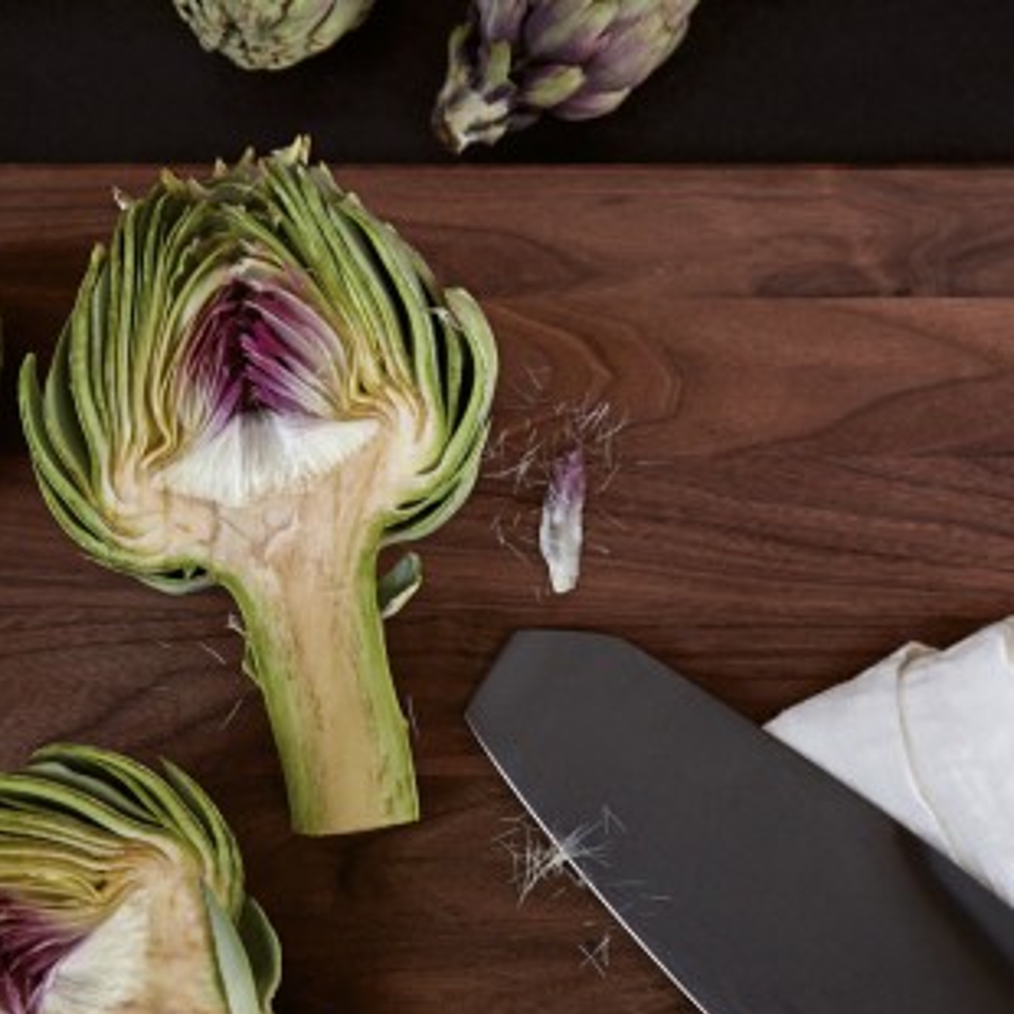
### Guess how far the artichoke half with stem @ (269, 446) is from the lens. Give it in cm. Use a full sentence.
From the viewpoint of this photo, the artichoke half with stem @ (269, 446) is 77.5 centimetres away.

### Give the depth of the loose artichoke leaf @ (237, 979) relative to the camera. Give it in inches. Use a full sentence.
Along the camera's viewing axis, the loose artichoke leaf @ (237, 979) is 30.1 inches out.

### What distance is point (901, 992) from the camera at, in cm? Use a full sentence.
The camera sees point (901, 992) at a depth of 78.0 centimetres.

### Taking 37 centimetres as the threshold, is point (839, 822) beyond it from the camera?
yes

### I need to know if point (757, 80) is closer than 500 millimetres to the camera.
no

